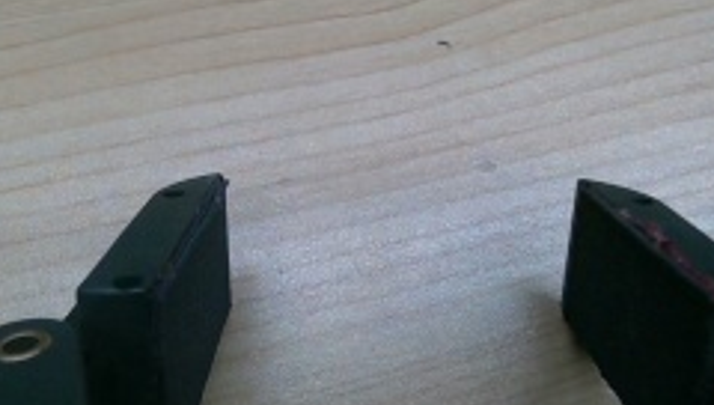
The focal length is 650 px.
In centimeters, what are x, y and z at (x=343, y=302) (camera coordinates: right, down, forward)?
(-0.2, 1.7, 10.9)

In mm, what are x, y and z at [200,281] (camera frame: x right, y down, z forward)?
(-19, 10, 80)

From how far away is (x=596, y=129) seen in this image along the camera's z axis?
12.8 centimetres

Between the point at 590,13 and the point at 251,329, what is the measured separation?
10.0cm

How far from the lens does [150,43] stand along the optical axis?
5.31 inches

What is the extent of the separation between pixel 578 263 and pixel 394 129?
48 millimetres

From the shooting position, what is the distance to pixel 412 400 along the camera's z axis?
0.333ft

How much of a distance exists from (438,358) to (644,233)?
4.1cm

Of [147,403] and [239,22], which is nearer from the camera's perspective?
[147,403]

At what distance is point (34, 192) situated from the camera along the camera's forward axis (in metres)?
0.117

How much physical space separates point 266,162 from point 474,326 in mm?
48

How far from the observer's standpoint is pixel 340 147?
0.124 m

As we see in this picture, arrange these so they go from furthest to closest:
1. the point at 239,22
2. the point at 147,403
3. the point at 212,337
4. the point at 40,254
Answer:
the point at 239,22 > the point at 40,254 > the point at 212,337 > the point at 147,403

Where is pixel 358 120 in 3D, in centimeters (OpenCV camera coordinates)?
(0.0, -1.6, 12.7)

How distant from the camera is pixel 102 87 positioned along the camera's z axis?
129 mm

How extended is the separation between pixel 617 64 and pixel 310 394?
0.093 metres

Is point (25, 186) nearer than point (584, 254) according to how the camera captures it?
No

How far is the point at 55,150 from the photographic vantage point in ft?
0.398

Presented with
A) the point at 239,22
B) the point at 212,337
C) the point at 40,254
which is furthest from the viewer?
the point at 239,22

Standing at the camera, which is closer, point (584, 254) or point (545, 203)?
point (584, 254)

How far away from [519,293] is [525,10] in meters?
0.067

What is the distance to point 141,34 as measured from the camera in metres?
0.136

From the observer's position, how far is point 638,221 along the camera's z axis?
0.080m
